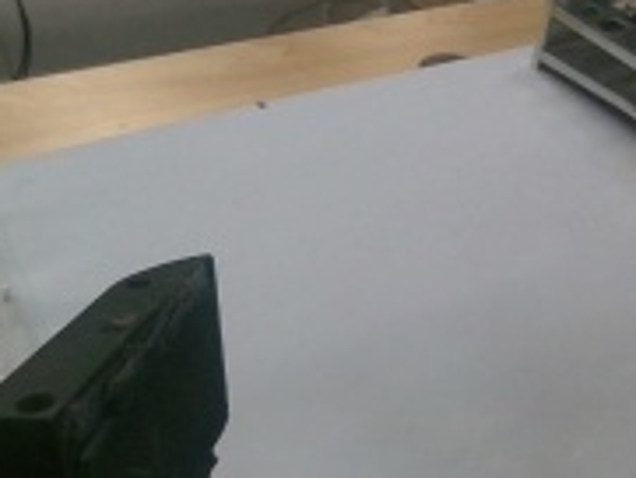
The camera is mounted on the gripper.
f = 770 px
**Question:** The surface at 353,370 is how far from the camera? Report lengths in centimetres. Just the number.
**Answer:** 28.5

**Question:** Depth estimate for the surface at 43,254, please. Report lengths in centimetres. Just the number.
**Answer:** 32.5

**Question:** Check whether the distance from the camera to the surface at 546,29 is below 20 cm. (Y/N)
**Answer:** N

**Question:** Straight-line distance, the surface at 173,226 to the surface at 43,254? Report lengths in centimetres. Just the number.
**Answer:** 5.2

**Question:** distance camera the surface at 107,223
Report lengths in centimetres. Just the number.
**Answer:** 34.2

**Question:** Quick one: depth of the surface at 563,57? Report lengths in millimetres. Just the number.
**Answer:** 452

